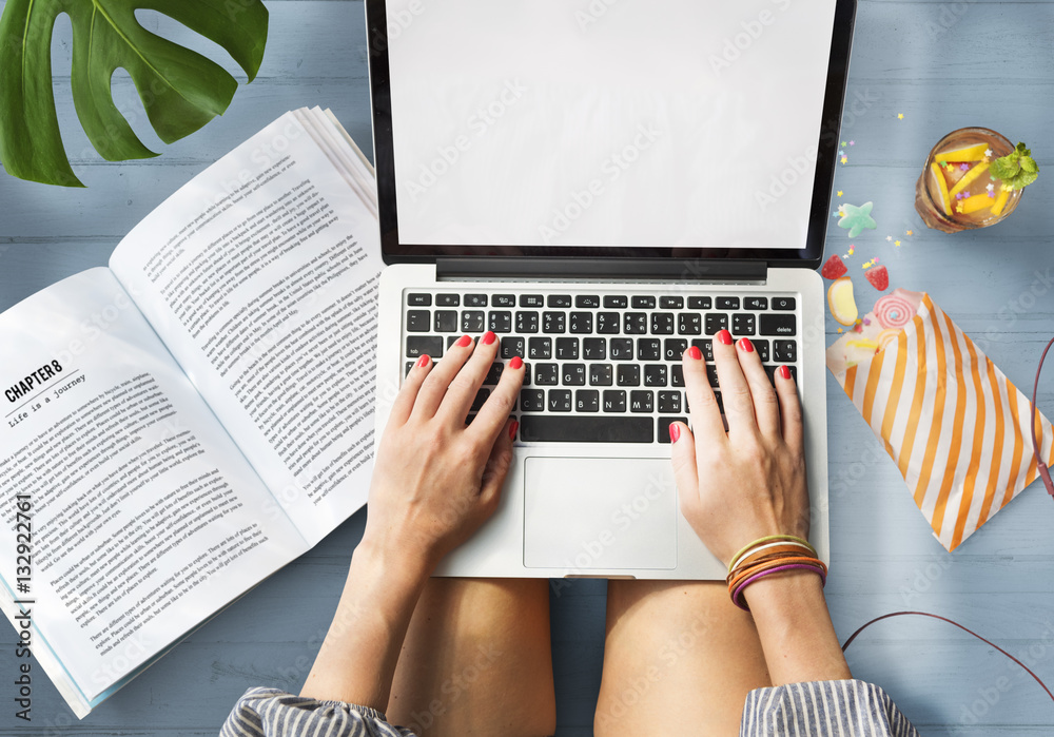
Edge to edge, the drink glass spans 7.6 centimeters.
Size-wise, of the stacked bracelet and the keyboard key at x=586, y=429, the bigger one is the keyboard key.
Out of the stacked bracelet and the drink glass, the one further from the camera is the drink glass.
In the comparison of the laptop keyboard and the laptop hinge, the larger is the laptop keyboard.
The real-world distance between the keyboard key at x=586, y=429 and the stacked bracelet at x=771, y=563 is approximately 14.8 centimeters.
